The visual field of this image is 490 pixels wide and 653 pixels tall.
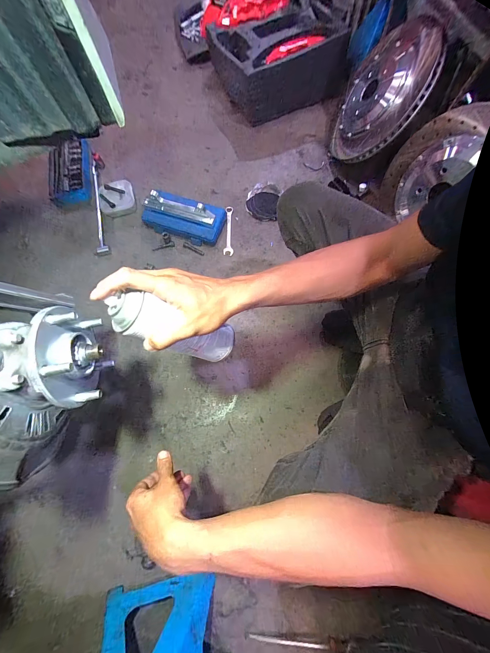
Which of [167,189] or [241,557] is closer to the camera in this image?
[241,557]

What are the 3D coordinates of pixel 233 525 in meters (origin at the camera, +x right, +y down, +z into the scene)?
(-0.013, 0.228, 0.299)

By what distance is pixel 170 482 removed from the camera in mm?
353

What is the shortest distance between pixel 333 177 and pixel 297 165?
0.524ft

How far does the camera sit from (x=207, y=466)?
686 millimetres

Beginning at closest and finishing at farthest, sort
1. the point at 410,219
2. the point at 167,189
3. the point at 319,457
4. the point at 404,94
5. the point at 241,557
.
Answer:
the point at 241,557 → the point at 410,219 → the point at 319,457 → the point at 404,94 → the point at 167,189

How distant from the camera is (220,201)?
3.070ft

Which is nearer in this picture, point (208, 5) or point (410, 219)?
point (410, 219)

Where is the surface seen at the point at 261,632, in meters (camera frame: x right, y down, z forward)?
(0.038, 0.694, 0.594)

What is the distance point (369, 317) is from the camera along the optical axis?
0.472 meters

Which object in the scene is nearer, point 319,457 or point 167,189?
point 319,457

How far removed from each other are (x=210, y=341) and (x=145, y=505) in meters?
0.220

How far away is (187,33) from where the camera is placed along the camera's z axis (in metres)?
1.122

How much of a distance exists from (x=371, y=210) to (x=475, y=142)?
0.431 meters

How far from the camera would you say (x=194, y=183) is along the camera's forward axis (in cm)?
96.7

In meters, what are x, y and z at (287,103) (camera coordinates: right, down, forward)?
(0.172, -0.898, 1.057)

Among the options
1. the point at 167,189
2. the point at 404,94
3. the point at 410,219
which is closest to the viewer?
the point at 410,219

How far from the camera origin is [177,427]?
718 mm

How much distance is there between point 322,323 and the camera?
0.769 m

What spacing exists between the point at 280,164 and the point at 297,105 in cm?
35.0

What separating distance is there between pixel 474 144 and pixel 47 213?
128.8 centimetres

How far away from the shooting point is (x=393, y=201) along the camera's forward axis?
0.814 m

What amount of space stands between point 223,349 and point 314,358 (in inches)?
17.54
